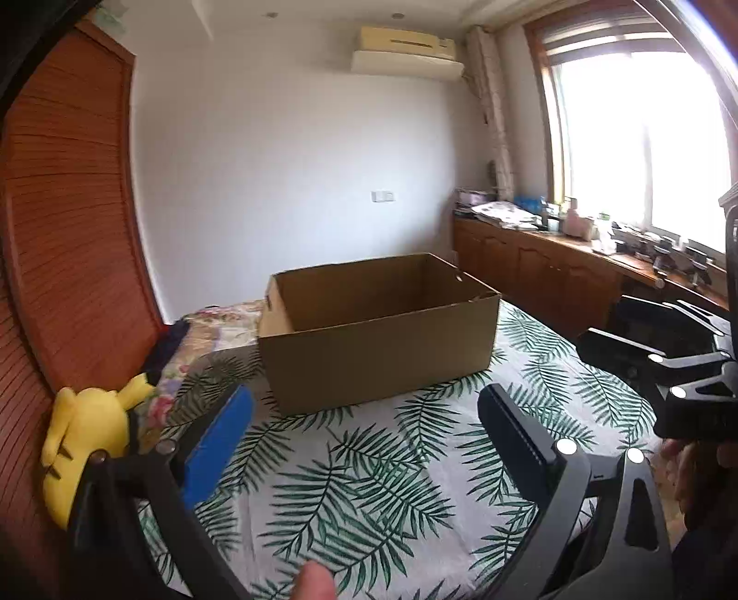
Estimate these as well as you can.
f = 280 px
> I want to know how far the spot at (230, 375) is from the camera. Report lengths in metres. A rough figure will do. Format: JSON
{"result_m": 0.43}
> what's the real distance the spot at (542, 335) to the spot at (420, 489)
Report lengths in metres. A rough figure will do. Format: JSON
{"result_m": 0.38}
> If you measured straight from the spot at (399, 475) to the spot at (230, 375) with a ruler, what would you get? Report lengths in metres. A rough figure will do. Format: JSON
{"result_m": 0.32}
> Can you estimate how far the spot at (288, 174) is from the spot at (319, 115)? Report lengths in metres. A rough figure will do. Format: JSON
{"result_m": 0.52}
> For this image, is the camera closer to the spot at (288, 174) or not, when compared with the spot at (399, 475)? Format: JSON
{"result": false}
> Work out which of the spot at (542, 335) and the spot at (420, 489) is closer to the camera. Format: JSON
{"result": "spot at (420, 489)"}
